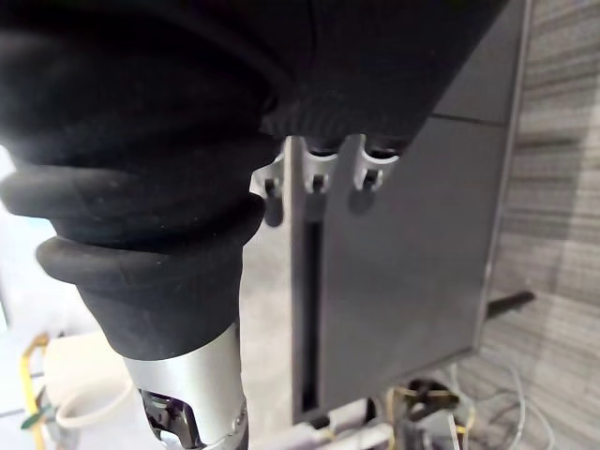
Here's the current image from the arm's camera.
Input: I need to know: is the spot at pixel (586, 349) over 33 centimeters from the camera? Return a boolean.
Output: true
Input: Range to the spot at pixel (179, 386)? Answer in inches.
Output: 2.9
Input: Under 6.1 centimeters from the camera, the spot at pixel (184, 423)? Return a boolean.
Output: false
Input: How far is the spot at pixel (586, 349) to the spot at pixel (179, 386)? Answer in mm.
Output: 787
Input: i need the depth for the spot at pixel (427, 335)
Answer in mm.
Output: 476
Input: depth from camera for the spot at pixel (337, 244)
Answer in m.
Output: 0.350
